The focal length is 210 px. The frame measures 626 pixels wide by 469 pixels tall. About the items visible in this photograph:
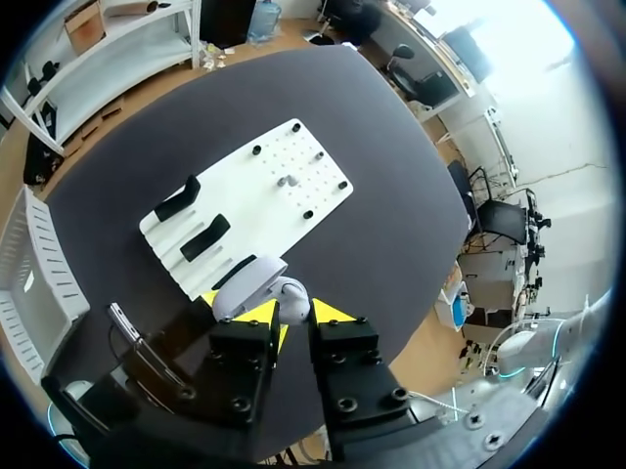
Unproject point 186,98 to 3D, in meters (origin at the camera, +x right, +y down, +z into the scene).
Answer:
(-0.193, -0.219, 0.258)

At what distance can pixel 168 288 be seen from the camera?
0.742 ft

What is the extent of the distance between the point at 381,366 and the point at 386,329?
335 mm

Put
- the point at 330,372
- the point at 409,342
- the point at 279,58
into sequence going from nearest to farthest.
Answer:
the point at 330,372, the point at 279,58, the point at 409,342

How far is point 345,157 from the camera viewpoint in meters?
0.345

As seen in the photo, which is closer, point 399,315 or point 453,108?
point 399,315

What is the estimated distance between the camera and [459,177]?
1.081m

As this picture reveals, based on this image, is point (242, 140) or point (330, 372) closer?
point (330, 372)

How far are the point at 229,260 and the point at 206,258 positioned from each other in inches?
1.18

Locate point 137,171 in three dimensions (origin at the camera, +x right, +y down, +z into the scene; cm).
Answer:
(-23.8, -8.3, 22.4)

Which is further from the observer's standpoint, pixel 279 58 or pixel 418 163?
pixel 418 163

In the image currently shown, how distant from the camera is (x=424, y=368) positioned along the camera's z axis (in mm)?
1170

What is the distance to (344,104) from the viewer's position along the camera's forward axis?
0.367 m

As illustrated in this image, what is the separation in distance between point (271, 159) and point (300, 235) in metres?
0.120

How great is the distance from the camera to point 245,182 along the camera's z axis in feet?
0.901

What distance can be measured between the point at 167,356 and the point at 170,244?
0.556 feet

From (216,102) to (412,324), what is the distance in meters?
0.568

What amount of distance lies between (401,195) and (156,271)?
0.447m

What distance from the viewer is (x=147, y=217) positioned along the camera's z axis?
22.0 centimetres

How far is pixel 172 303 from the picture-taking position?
0.737 ft

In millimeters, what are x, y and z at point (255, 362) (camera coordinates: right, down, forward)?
(-17, 51, 65)

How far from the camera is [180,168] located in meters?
0.248

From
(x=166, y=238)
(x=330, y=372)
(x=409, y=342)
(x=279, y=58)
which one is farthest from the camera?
(x=409, y=342)
